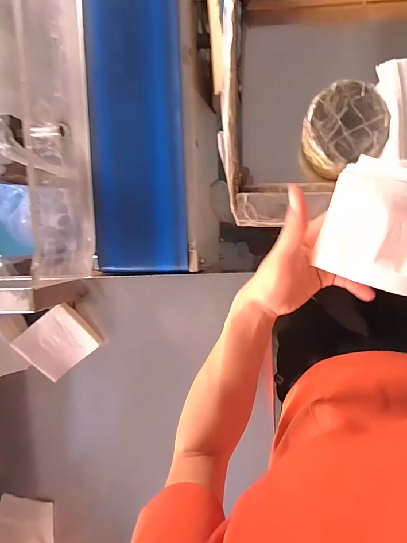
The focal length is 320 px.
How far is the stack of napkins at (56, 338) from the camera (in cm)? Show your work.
Edge pixels: (29, 363), (84, 317)
Actual span ≈ 11.0 cm
Span in the image = √((84 - 29)² + (363 - 317)²) = 72 px
Depth = focal length · actual span / span in the image = 320 · 11.0 / 72 = 48.9 cm
